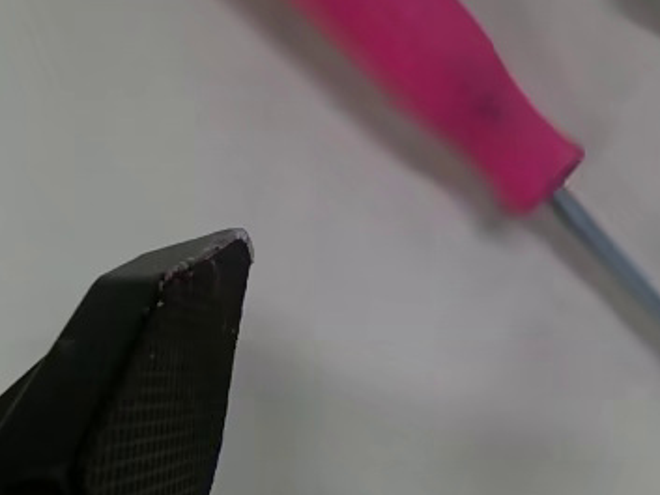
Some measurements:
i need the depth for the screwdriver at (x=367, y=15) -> 4.3 inches
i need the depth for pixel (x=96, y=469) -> 2.4 inches
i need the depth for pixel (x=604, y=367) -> 5.8 inches
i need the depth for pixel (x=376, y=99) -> 5.2 inches
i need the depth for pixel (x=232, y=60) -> 5.1 inches
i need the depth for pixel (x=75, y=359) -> 2.7 inches
